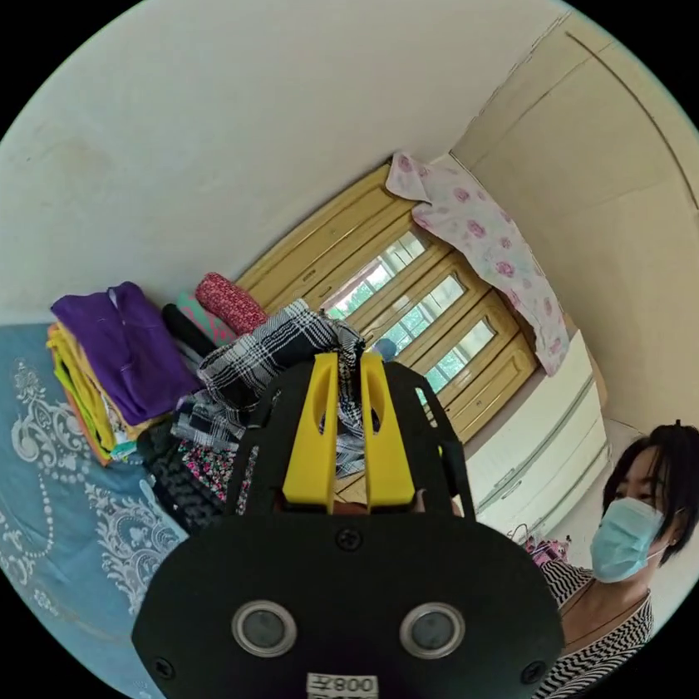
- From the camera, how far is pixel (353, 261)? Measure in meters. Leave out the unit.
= 1.22
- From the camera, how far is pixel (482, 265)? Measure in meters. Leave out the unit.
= 1.16
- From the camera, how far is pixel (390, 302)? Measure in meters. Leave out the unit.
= 1.25
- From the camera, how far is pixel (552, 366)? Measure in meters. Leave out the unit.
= 1.21
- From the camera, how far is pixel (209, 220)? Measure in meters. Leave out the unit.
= 0.77
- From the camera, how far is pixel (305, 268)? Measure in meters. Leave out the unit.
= 1.20
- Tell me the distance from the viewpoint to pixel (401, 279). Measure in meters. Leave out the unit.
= 1.25
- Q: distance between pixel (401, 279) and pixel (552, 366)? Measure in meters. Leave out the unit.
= 1.18
